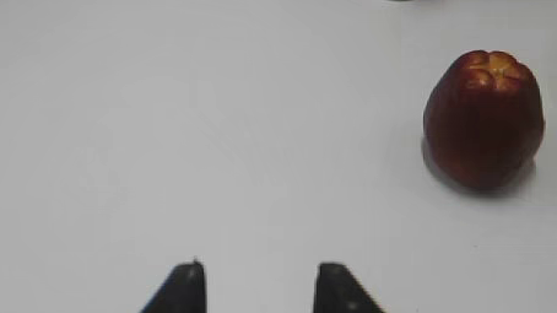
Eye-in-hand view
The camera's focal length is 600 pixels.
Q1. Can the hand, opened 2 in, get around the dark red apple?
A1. no

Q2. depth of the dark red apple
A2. 13.4 in

